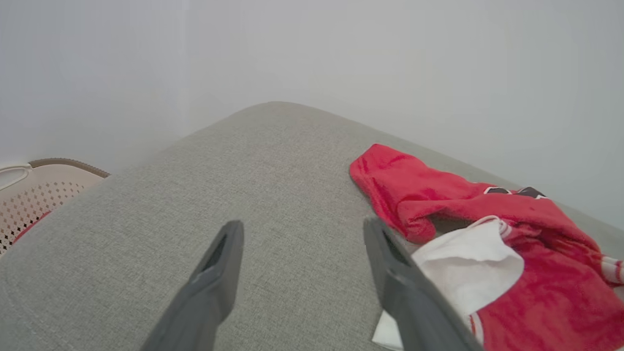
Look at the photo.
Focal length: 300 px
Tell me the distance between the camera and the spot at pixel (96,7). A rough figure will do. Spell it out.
fifty-two centimetres
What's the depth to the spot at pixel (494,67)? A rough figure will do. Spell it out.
fifty-six centimetres
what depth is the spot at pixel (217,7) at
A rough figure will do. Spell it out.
sixty-eight centimetres
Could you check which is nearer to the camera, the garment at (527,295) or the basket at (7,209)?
the garment
